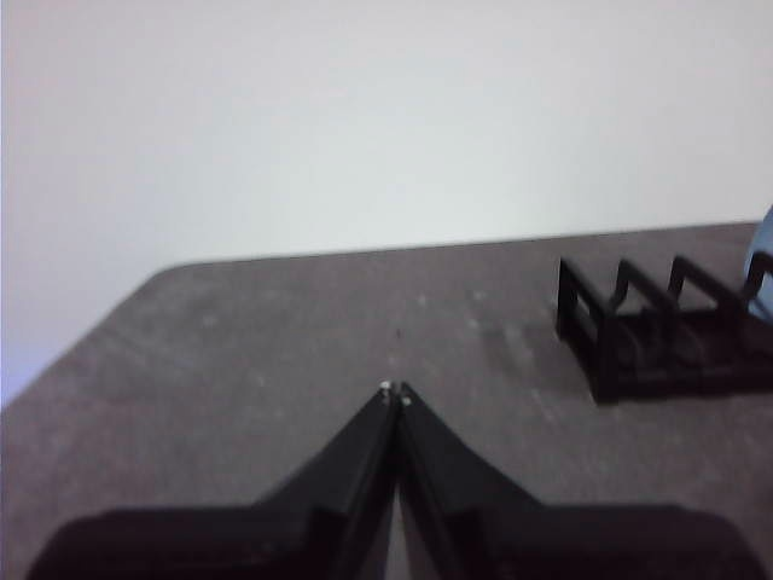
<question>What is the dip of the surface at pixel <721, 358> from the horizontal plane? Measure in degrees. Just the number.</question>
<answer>3</answer>
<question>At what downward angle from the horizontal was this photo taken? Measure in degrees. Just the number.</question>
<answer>23</answer>
